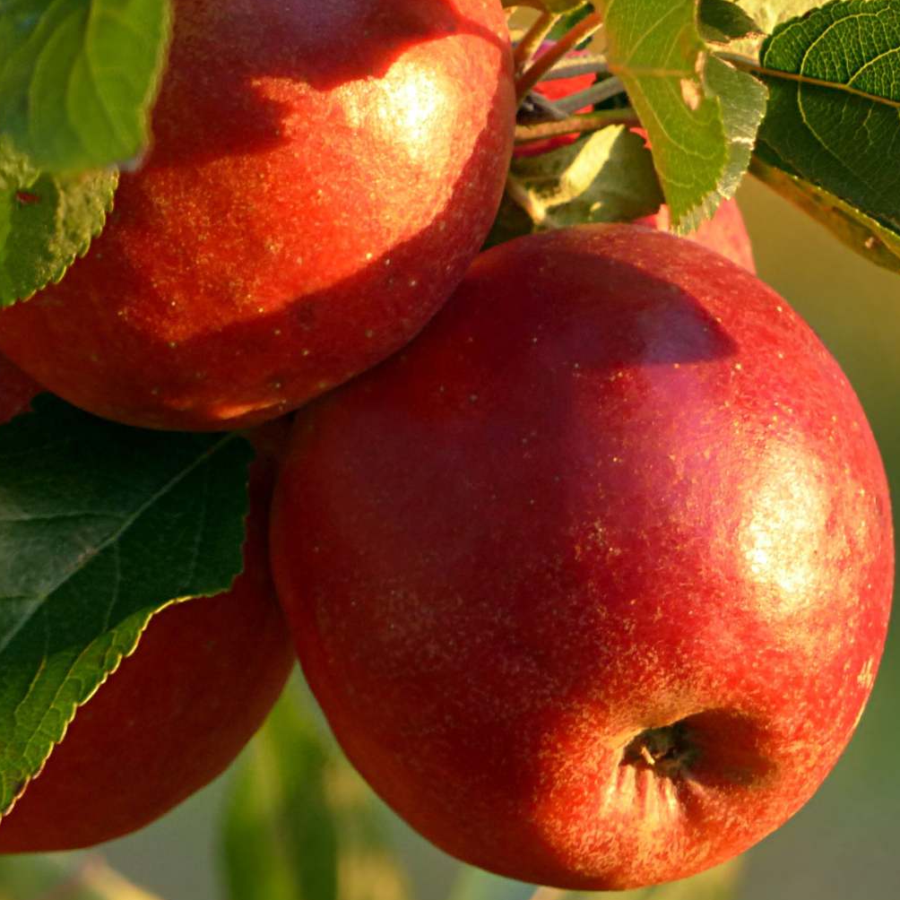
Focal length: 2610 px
From this vantage point, how far off is the point at 525,497? In millimeters, please. Just the number.
287
I'd like to know the distance between the point at 107,725 and the ripe red apple at 589,564. In millimeters, please. Just the number.
64
Looking at this photo, what's the depth of the ripe red apple at 589,564? In millimeters, please. Just the number.
286
Taking 500 mm as the threshold, is the point at 126,739 beyond it from the camera?
No.
Depth reading at the point at 361,393? In millimeters, please. Just the number.
302
Distance of the point at 107,725 from the lens? In millimeters, please. Just the number.
309
